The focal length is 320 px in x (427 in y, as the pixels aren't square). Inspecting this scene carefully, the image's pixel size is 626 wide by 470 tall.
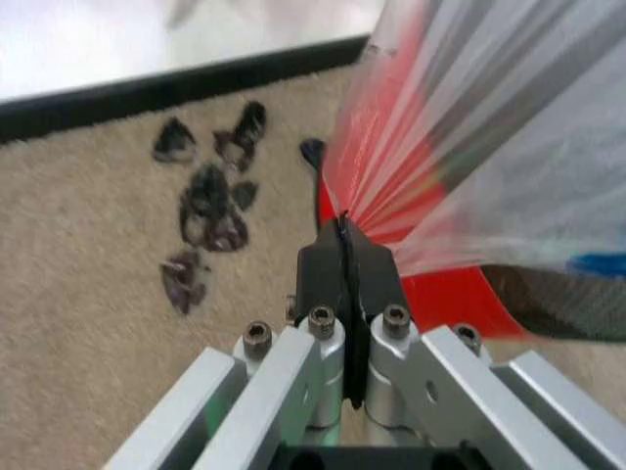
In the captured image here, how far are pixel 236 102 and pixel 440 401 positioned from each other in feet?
1.684

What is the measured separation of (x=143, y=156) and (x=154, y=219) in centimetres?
7.8

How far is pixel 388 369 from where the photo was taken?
0.091 meters

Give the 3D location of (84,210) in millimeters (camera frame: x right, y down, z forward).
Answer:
(-293, -24, 406)

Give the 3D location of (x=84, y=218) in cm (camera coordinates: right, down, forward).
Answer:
(-29.1, -1.5, 40.3)

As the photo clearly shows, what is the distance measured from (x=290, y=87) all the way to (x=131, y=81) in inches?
10.06

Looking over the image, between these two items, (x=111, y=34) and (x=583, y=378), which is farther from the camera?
(x=583, y=378)

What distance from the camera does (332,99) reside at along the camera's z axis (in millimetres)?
592

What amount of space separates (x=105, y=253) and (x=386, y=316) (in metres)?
0.415

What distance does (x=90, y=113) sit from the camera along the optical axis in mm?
427

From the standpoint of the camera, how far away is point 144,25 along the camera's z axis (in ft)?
1.254

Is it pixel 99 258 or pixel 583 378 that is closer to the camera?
pixel 99 258

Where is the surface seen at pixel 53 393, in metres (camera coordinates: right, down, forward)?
(-0.278, 0.128, 0.337)

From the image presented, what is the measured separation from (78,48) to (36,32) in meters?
0.037

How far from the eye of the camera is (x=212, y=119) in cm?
50.3

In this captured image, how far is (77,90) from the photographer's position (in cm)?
40.0

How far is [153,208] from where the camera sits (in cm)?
43.3

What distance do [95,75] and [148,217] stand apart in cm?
14.6

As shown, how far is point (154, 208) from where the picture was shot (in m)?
0.433

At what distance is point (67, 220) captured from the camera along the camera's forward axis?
396mm
